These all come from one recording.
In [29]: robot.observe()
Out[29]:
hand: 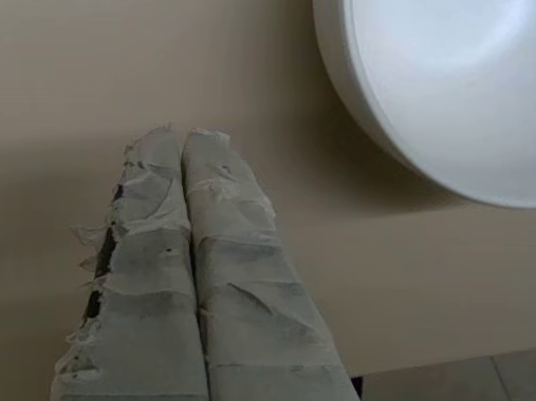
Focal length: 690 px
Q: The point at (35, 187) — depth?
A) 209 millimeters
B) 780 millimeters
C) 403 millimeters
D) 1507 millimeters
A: A)
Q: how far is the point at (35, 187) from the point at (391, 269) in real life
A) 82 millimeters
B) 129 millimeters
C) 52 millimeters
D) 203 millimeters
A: B)
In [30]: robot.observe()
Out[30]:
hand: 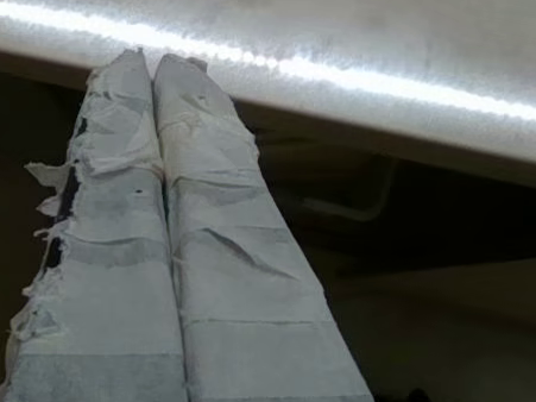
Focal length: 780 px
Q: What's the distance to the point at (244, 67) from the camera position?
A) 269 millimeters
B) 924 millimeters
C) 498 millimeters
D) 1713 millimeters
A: A)
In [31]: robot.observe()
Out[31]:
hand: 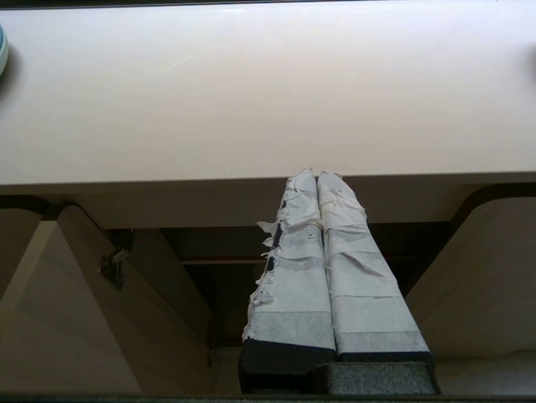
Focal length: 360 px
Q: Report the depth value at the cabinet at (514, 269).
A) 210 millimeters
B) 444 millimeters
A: B)
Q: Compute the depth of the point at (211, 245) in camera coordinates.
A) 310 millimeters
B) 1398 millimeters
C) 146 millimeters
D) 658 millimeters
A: D)
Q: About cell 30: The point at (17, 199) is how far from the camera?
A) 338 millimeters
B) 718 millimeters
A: B)
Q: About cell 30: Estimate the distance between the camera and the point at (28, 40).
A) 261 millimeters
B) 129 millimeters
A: A)
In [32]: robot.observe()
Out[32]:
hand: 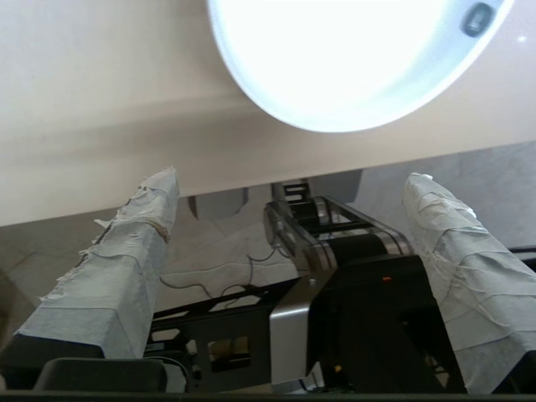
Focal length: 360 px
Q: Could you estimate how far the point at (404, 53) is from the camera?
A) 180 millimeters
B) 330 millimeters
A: A)
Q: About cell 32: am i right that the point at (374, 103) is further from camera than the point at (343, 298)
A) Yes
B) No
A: B)
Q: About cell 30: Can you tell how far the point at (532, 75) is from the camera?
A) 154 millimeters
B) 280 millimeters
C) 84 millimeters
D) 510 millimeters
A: B)
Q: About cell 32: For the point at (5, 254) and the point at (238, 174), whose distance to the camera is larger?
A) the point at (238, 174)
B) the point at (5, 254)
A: B)
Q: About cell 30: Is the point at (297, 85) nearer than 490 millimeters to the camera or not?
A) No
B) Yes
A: B)
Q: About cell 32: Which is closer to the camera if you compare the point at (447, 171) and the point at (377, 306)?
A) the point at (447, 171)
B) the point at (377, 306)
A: B)
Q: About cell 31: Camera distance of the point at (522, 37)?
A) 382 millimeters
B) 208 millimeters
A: A)
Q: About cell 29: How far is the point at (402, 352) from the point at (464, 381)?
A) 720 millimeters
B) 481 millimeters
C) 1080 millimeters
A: C)
